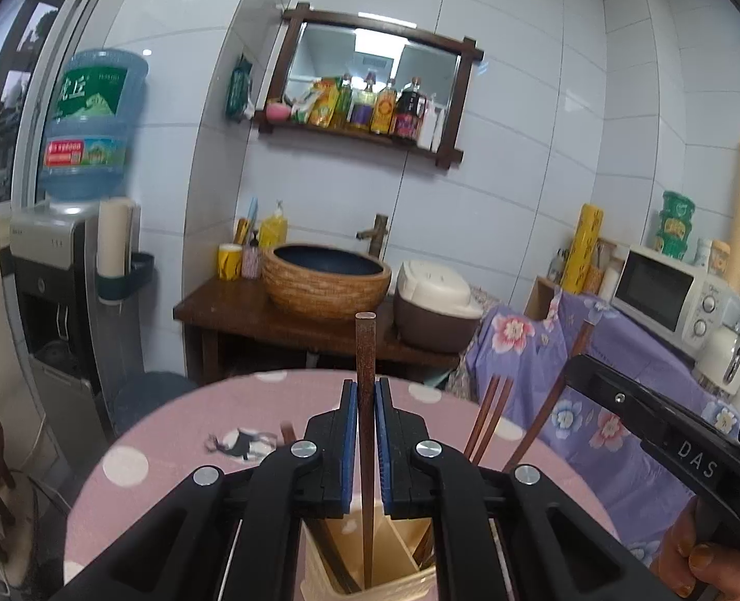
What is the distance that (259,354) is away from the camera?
988 mm

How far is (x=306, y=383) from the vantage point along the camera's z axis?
58.2 centimetres

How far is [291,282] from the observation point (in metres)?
0.783

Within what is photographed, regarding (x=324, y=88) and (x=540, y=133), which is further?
(x=540, y=133)

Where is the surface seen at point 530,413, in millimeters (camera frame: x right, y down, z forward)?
(463, 324, 789)

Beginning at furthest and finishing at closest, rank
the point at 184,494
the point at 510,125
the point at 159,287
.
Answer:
1. the point at 510,125
2. the point at 159,287
3. the point at 184,494

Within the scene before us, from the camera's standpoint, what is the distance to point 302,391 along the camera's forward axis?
55.4 cm

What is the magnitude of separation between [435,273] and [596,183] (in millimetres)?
1023

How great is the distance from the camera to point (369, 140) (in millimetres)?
985

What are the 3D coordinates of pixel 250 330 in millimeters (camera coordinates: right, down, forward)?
(-300, 74, 760)

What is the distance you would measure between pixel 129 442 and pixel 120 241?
17.37 inches

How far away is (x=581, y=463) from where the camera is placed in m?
0.695

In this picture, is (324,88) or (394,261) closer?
(324,88)

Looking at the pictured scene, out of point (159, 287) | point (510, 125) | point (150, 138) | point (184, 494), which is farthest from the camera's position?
point (510, 125)

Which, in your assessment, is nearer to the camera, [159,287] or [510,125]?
[159,287]

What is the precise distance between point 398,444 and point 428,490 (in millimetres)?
17

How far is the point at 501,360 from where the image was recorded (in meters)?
0.813

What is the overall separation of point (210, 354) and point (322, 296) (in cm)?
37.0

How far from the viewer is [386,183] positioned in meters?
1.108

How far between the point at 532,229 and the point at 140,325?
151.1 centimetres

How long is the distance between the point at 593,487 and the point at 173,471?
39.11 inches

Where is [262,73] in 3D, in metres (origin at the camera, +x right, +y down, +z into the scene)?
(-0.390, -0.836, 0.894)

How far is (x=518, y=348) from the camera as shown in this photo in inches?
31.94
